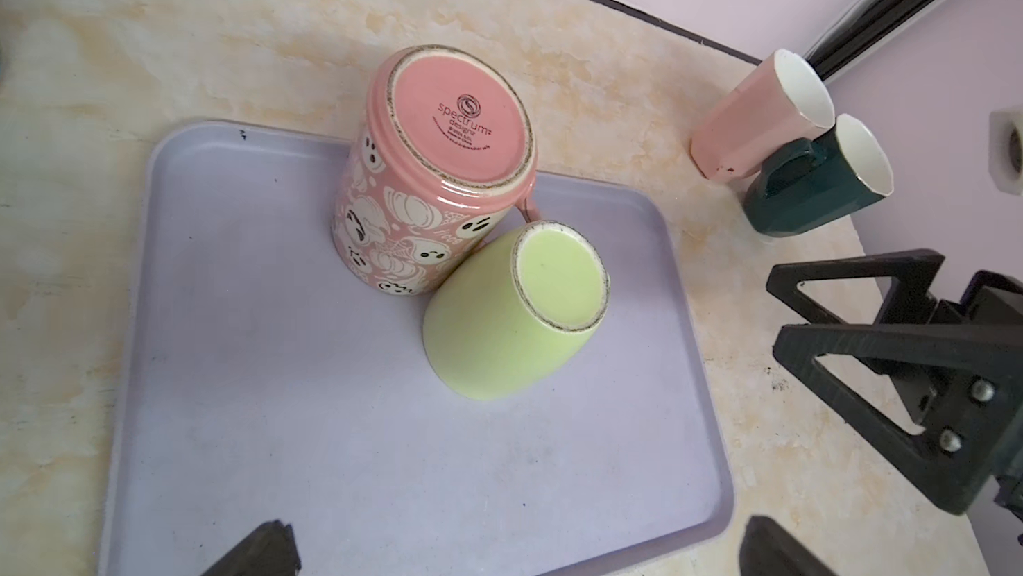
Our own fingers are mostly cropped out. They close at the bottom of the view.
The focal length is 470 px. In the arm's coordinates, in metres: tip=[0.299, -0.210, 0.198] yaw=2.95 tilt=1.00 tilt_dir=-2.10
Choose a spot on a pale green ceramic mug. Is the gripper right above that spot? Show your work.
Pale green ceramic mug: pixel (517, 309)
Going straight down, the gripper lands at: (354, 533)
Offset right in the picture ≈ 0.044 m
Offset up in the picture ≈ 0.088 m
Picture right, in the arm's axes = (cos(yaw), sin(yaw)) = (cos(2.95), sin(2.95)) = (-0.982, 0.190)
Picture up, in the arm's axes = (-sin(yaw), cos(yaw)) = (-0.190, -0.982)
Move = offset right · picture right + offset up · picture up = 0.044 · (-0.982, 0.190) + 0.088 · (-0.190, -0.982) = (-0.060, -0.078) m
Goal = tip + move = (0.299, -0.210) + (-0.060, -0.078) = (0.239, -0.288) m
Distance to move = √((-0.060)² + (-0.078)²) = 0.098 m
Lined up (within 0.02 m)? 0.098 ≥ 0.02, so no
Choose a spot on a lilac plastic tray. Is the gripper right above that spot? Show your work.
Lilac plastic tray: pixel (457, 506)
Going straight down, the gripper lands at: (354, 533)
Offset right in the picture ≈ 0.056 m
Offset up in the picture ≈ 0.012 m
Picture right, in the arm's axes = (cos(yaw), sin(yaw)) = (cos(2.95), sin(2.95)) = (-0.982, 0.190)
Picture up, in the arm's axes = (-sin(yaw), cos(yaw)) = (-0.190, -0.982)
Move = offset right · picture right + offset up · picture up = 0.056 · (-0.982, 0.190) + 0.012 · (-0.190, -0.982) = (-0.057, -0.001) m
Goal = tip + move = (0.299, -0.210) + (-0.057, -0.001) = (0.242, -0.211) m
Distance to move = √((-0.057)² + (-0.001)²) = 0.057 m
Lined up (within 0.02 m)? 0.057 ≥ 0.02, so no
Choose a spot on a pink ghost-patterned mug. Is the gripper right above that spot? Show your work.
Pink ghost-patterned mug: pixel (443, 162)
Going straight down, the gripper lands at: (354, 533)
Offset right in the picture ≈ -0.001 m
Offset up in the picture ≈ 0.137 m
Picture right, in the arm's axes = (cos(yaw), sin(yaw)) = (cos(2.95), sin(2.95)) = (-0.982, 0.190)
Picture up, in the arm's axes = (-sin(yaw), cos(yaw)) = (-0.190, -0.982)
Move = offset right · picture right + offset up · picture up = -0.001 · (-0.982, 0.190) + 0.137 · (-0.190, -0.982) = (-0.025, -0.135) m
Goal = tip + move = (0.299, -0.210) + (-0.025, -0.135) = (0.274, -0.345) m
Distance to move = √((-0.025)² + (-0.135)²) = 0.137 m
Lined up (within 0.02 m)? 0.137 ≥ 0.02, so no
